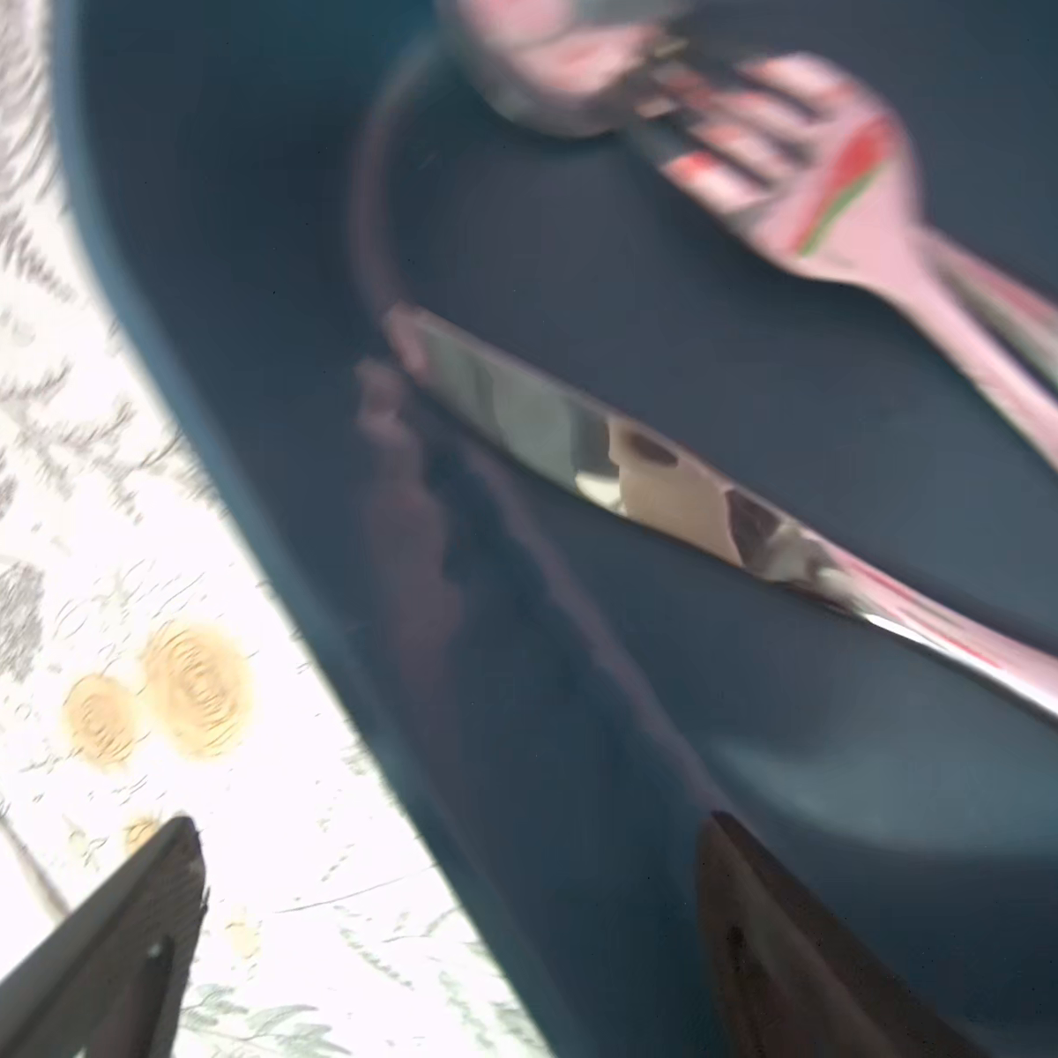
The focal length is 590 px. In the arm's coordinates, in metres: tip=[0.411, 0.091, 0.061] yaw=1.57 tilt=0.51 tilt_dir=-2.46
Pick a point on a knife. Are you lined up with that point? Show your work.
Knife: at (709, 512)
Where the gripper would land: (507, 733)
Error right in the picture ≈ 0.041 m
Error up in the picture ≈ 0.050 m
Picture right, in the arm's axes = (cos(yaw), sin(yaw)) = (cos(1.57), sin(1.57)) = (0.001, 1.000)
Picture up, in the arm's axes = (-sin(yaw), cos(yaw)) = (-1.000, 0.001)
Move = error right × picture right + error up × picture up = 0.041 × (0.001, 1.000) + 0.050 × (-1.000, 0.001) = (-0.050, 0.041) m
New position = tip + move = (0.411, 0.091) + (-0.050, 0.041) = (0.361, 0.132) m
Distance to move = √((-0.050)² + 0.041²) = 0.065 m
Lined up (within 0.02 m)? 0.065 ≥ 0.02, so no
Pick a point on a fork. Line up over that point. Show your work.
Fork: at (891, 275)
Where the gripper would land: (507, 733)
Error right in the picture ≈ 0.069 m
Error up in the picture ≈ 0.089 m
Picture right, in the arm's axes = (cos(yaw), sin(yaw)) = (cos(1.57), sin(1.57)) = (0.001, 1.000)
Picture up, in the arm's axes = (-sin(yaw), cos(yaw)) = (-1.000, 0.001)
Move = error right × picture right + error up × picture up = 0.069 × (0.001, 1.000) + 0.089 × (-1.000, 0.001) = (-0.089, 0.069) m
New position = tip + move = (0.411, 0.091) + (-0.089, 0.069) = (0.322, 0.160) m
Distance to move = √((-0.089)² + 0.069²) = 0.113 m
Already lined up (within 0.02 m)? 0.113 ≥ 0.02, so no
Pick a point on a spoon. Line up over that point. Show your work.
Spoon: at (546, 64)
Where the gripper would land: (507, 733)
Error right in the picture ≈ 0.010 m
Error up in the picture ≈ 0.128 m
Picture right, in the arm's axes = (cos(yaw), sin(yaw)) = (cos(1.57), sin(1.57)) = (0.001, 1.000)
Picture up, in the arm's axes = (-sin(yaw), cos(yaw)) = (-1.000, 0.001)
Move = error right × picture right + error up × picture up = 0.010 × (0.001, 1.000) + 0.128 × (-1.000, 0.001) = (-0.128, 0.010) m
New position = tip + move = (0.411, 0.091) + (-0.128, 0.010) = (0.283, 0.101) m
Distance to move = √((-0.128)² + 0.010²) = 0.128 m
Already lined up (within 0.02 m)? 0.128 ≥ 0.02, so no
